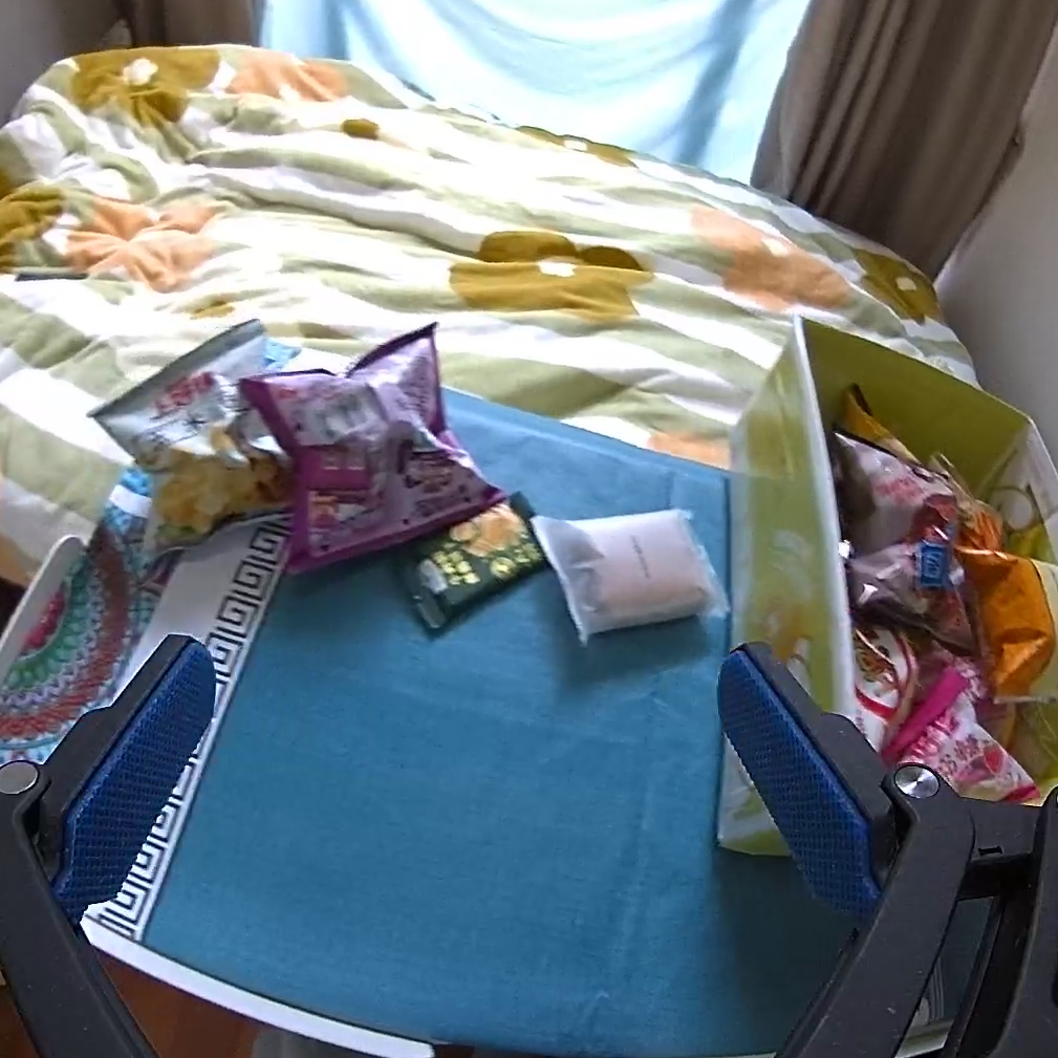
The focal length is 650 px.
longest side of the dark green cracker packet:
8.5 centimeters
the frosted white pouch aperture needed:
6.6 centimeters
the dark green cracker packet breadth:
4.7 centimeters
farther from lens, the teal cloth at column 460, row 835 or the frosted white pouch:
The frosted white pouch
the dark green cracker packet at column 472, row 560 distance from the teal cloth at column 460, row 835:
16.0 centimeters
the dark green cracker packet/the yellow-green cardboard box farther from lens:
The dark green cracker packet
